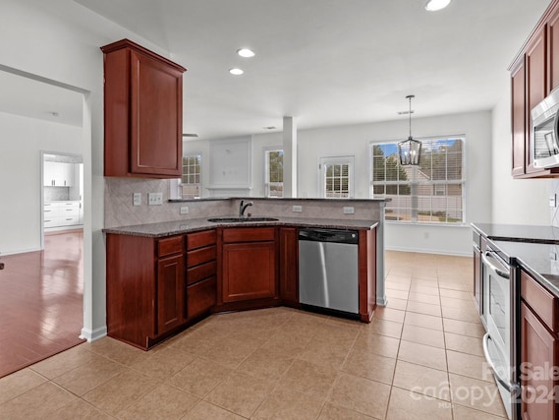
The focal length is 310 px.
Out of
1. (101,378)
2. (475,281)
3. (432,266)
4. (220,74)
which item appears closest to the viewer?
(101,378)

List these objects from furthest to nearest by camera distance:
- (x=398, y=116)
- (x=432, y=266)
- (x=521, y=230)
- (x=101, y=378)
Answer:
1. (x=398, y=116)
2. (x=432, y=266)
3. (x=521, y=230)
4. (x=101, y=378)

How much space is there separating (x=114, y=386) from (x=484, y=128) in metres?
6.73

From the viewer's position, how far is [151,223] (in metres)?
2.97

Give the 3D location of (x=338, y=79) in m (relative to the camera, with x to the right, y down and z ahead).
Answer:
(0.78, -1.74, 4.16)

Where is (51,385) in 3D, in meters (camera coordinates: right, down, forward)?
(-1.44, 1.10, 1.91)

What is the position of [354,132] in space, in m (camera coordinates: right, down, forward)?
(1.64, -1.71, 6.88)

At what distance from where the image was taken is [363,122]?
664 centimetres

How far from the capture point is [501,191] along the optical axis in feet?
16.9

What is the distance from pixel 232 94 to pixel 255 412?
14.2ft

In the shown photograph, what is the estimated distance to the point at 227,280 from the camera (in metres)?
3.05

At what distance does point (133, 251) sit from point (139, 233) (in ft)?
0.63

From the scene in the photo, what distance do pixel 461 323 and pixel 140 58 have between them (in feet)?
12.1

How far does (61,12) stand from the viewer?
2291 mm

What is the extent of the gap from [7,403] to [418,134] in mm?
6826

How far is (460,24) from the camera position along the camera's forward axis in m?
2.84

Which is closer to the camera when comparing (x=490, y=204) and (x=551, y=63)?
(x=551, y=63)

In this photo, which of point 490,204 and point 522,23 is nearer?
point 522,23

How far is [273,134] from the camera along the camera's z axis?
787 cm

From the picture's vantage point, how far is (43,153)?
6.16m

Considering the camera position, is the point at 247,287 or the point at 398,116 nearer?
the point at 247,287

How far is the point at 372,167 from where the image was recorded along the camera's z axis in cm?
674

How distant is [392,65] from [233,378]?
3.67 m
